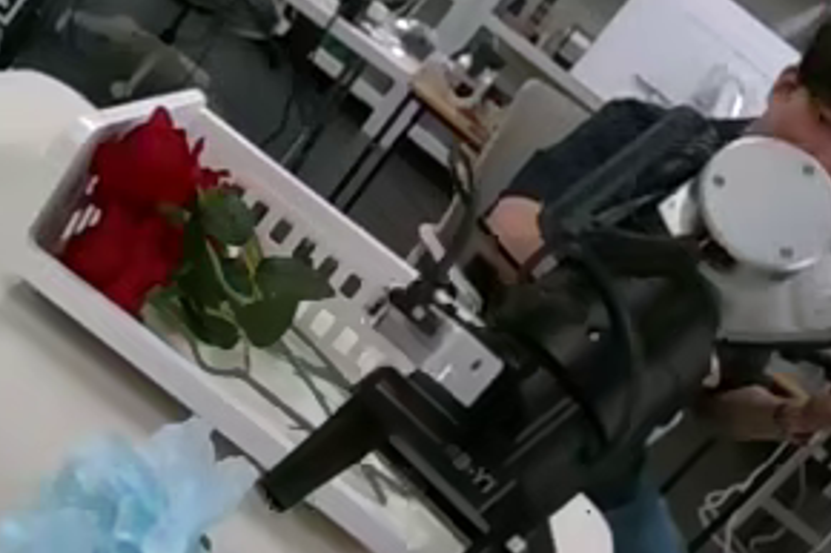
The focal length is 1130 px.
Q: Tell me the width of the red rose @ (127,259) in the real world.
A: 6.2 cm
